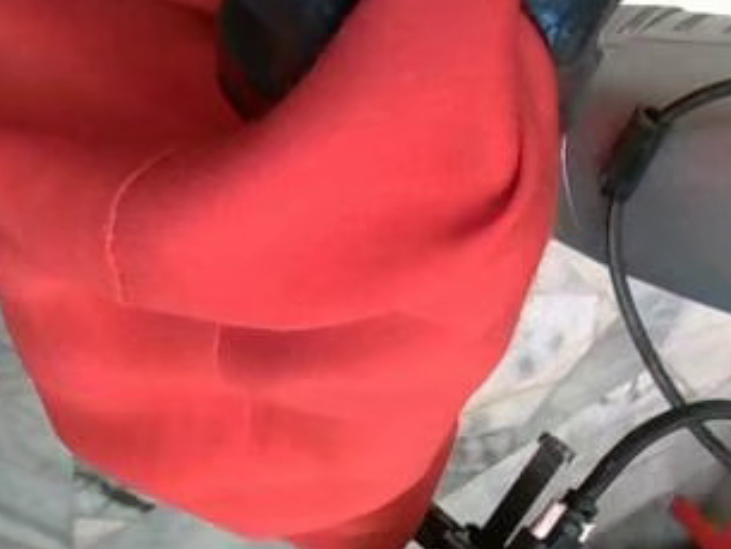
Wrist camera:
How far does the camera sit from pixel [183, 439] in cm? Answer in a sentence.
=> I'd estimate 15.3 centimeters.
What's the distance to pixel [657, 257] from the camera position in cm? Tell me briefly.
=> Looks like 32.9 centimeters.
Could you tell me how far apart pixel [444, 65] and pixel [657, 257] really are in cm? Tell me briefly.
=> Straight line: 28.6 centimeters.
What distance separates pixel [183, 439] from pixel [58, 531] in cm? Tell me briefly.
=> Straight line: 111.1 centimeters.
